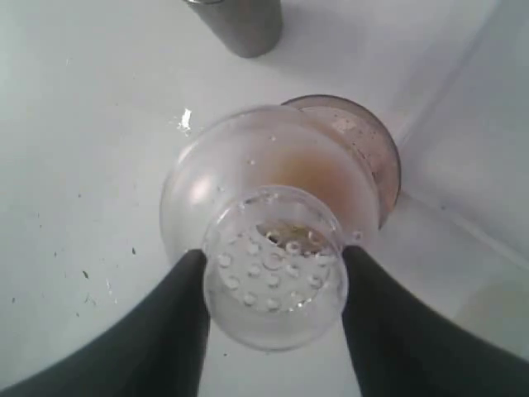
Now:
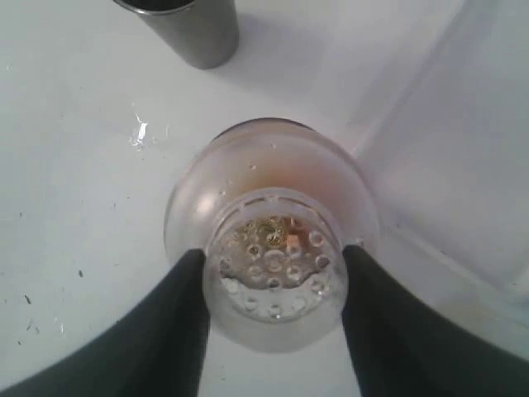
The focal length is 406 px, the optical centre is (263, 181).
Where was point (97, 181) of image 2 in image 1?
[148, 165]
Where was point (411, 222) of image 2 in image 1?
[454, 205]
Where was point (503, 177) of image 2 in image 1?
out of view
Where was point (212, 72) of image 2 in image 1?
[256, 60]
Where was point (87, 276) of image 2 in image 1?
[139, 254]
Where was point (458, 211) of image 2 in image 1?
[504, 194]
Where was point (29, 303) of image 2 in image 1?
[87, 277]
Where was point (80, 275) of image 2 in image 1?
[133, 252]
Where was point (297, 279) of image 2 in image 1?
moved
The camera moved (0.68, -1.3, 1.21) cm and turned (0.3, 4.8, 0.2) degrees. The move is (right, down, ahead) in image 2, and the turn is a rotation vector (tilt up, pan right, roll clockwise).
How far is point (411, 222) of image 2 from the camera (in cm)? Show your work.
In image 1: (454, 205)
Lens distortion: small
Without the rotation = (454, 205) rotated by (-0.3, -4.8, -0.2) degrees = (414, 206)
Shift in y = 206 - 222 = -16 px
Pixels from centre = 206 - 181 = 25 px
Depth = (focal length × move down - pixels from centre × move ahead) / shift = (406 × (-1.3) - 25 × 1.21) / (-16) = (-527.8 - 30.25) / (-16) = -558.05 / (-16) = 34.9 cm
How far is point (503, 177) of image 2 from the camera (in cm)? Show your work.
In image 1: out of view, so can't triangulate
Depth by eye ≈ 33.8 cm
